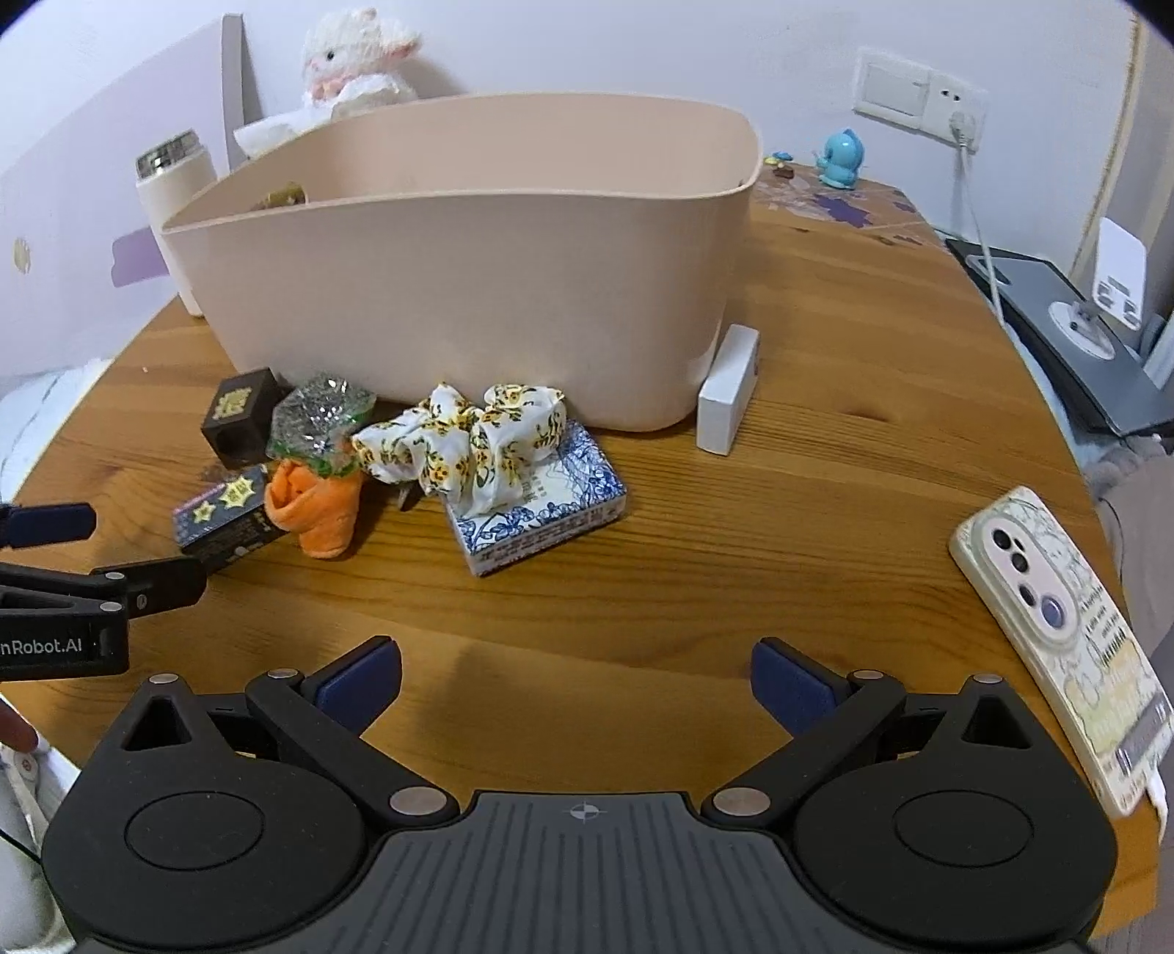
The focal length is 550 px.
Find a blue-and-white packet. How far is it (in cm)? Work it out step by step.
Pixel: (543, 505)
Edge pixels: (467, 561), (608, 461)
Apparent size = sqrt((608 - 467)^2 + (561 - 461)^2) = 173 px
Real size: about 6.4 cm
Depth = focal length * real size / apparent size = 550 * 6.4 / 173 = 20.3 cm
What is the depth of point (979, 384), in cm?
27.1
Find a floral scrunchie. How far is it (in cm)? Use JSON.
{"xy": [478, 439], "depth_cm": 18.5}
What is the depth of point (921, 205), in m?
0.51
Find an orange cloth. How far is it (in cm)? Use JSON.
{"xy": [316, 505], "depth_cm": 19.3}
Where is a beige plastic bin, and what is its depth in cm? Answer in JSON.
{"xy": [469, 293], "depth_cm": 19.0}
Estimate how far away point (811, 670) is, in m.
0.10
